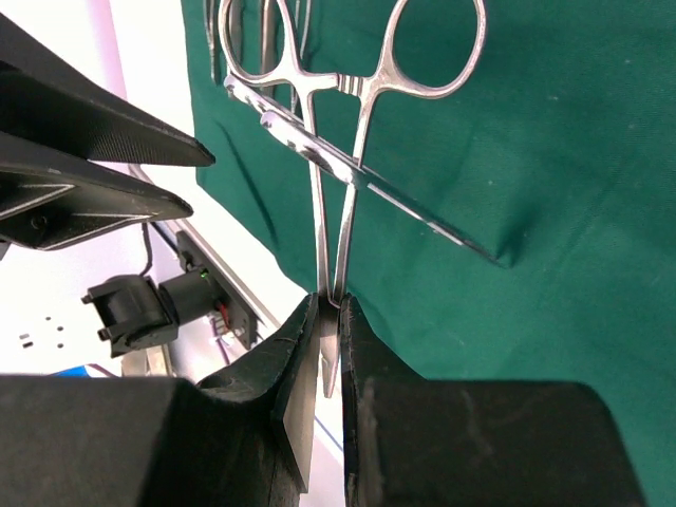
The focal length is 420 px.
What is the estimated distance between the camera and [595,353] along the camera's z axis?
0.195 metres

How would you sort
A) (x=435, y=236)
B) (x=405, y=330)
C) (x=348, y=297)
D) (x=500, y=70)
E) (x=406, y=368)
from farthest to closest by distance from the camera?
(x=405, y=330)
(x=435, y=236)
(x=500, y=70)
(x=348, y=297)
(x=406, y=368)

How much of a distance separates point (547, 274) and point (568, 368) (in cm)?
5.1

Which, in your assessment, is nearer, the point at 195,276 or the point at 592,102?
the point at 592,102

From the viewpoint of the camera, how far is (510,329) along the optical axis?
22.6 centimetres

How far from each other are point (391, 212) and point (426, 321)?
7.6cm

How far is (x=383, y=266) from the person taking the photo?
28.9 centimetres

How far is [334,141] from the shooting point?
0.925 feet

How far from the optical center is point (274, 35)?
289 millimetres

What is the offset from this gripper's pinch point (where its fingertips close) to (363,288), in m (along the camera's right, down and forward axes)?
(0.019, 0.010, 0.165)

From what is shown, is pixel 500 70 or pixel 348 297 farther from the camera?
pixel 500 70

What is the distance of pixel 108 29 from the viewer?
56.1cm

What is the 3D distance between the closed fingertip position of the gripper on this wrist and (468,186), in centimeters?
10.9

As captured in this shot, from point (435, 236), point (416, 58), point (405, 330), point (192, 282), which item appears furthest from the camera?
point (192, 282)

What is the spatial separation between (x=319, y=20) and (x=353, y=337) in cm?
22.3

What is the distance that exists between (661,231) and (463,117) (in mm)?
98

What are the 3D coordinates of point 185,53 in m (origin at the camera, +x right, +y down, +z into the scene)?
(-0.159, -0.195, 0.407)

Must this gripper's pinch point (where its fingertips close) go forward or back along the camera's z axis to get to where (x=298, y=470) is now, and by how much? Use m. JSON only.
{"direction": "back", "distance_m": 0.078}

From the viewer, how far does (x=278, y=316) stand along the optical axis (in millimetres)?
457

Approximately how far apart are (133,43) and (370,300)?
44.5cm

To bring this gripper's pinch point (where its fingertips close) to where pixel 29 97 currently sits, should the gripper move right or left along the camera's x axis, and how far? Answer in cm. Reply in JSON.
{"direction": "left", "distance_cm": 10.3}

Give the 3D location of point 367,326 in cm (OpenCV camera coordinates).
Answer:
(0.5, 2.0, 10.9)

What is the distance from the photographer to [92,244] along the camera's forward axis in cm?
73.2

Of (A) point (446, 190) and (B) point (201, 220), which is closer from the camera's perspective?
(A) point (446, 190)

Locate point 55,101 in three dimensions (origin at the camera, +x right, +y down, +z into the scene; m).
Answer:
(-0.099, -0.051, 0.140)

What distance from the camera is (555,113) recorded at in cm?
17.1

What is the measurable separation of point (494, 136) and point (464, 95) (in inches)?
0.99
